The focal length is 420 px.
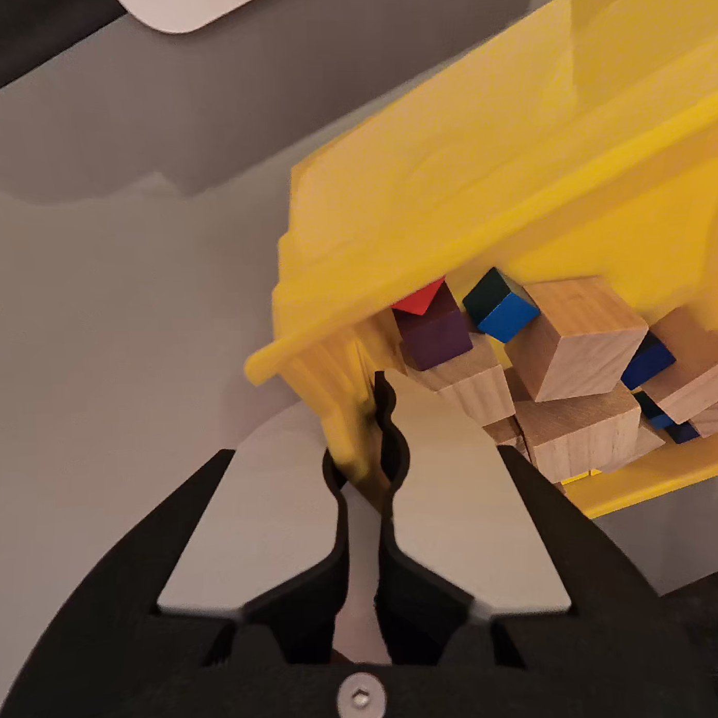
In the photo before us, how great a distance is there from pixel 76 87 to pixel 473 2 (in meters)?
0.213

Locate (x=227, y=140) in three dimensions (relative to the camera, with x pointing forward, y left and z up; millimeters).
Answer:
(252, 73, 117)

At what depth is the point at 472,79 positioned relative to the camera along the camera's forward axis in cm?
12.8

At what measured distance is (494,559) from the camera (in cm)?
6.5

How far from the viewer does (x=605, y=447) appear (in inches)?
7.97

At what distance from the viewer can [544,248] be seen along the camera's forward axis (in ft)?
0.603

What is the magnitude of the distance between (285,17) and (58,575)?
0.404 m

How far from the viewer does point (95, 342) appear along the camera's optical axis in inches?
10.70

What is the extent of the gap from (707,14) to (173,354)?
275 millimetres

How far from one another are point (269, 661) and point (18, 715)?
3.0cm

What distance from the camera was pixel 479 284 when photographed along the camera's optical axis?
0.608ft

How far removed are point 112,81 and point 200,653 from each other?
0.923ft

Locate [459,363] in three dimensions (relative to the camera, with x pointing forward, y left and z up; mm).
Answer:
(177, -43, -4)

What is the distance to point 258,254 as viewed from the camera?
0.268 m

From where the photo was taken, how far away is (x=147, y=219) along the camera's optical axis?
10.15 inches

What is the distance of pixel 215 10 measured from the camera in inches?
9.24

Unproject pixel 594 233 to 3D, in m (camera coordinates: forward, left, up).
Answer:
(0.184, -0.101, 0.050)
